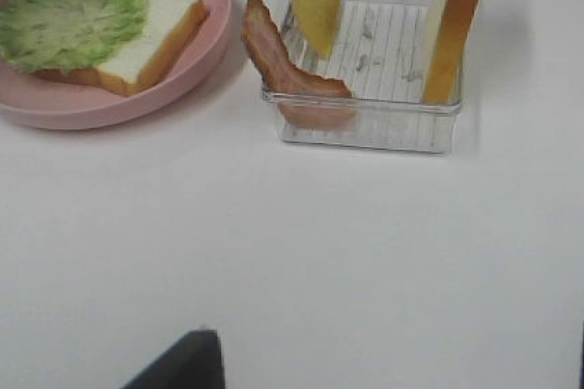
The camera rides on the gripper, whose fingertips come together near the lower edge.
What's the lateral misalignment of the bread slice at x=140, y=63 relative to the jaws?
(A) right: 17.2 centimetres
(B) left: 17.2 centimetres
B
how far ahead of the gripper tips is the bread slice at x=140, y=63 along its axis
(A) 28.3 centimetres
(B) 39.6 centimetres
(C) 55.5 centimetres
B
